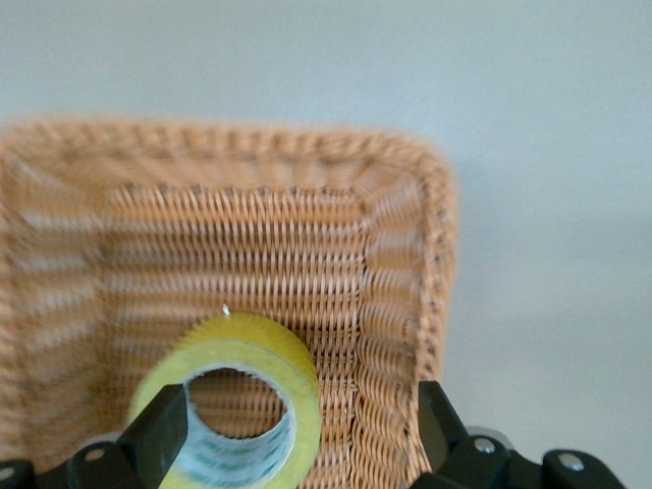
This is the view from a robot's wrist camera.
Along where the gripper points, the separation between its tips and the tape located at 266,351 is 5.5 cm.
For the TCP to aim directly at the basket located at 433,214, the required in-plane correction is 6.4 cm to the right and 7.1 cm up.
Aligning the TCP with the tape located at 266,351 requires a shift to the left.
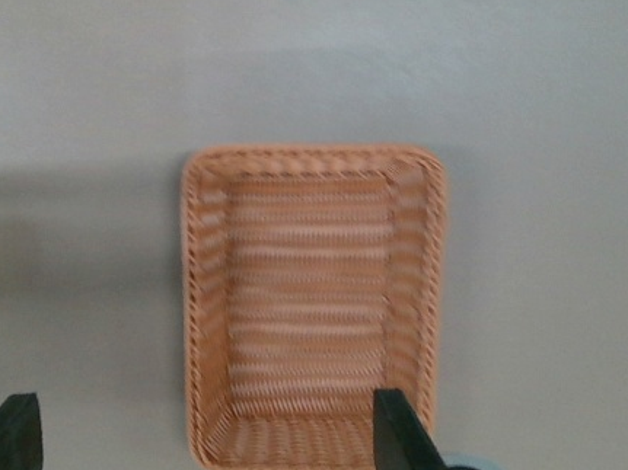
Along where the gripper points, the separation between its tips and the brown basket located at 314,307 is 42.2 cm.
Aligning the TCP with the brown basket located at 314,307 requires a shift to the right.
